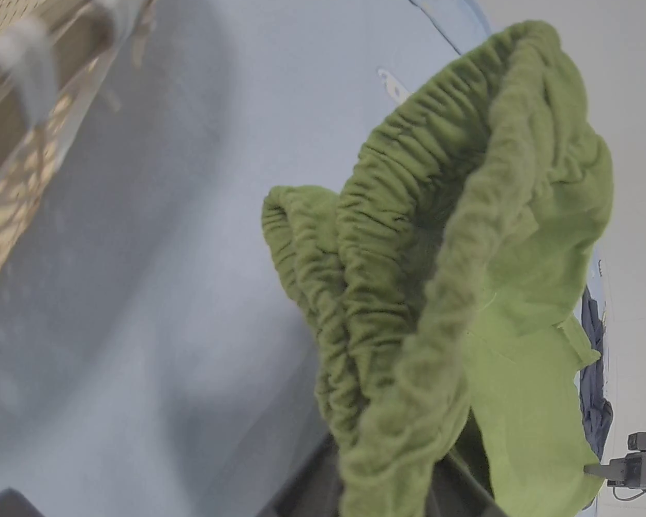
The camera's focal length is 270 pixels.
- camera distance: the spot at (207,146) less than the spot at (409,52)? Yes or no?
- Yes.
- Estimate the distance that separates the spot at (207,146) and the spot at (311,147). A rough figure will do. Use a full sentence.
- The Euclidean distance from the spot at (207,146) to the spot at (311,147) measures 53 mm.
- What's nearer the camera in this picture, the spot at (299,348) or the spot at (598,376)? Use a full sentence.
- Of the two, the spot at (299,348) and the spot at (598,376), the one nearest the camera is the spot at (299,348).
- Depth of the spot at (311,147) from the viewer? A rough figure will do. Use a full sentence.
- In camera coordinates, the spot at (311,147) has a depth of 140 mm.
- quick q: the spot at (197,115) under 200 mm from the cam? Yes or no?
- Yes.
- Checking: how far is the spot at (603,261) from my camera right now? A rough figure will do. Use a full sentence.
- Relative to the camera, the spot at (603,261) sits at a depth of 722 mm.
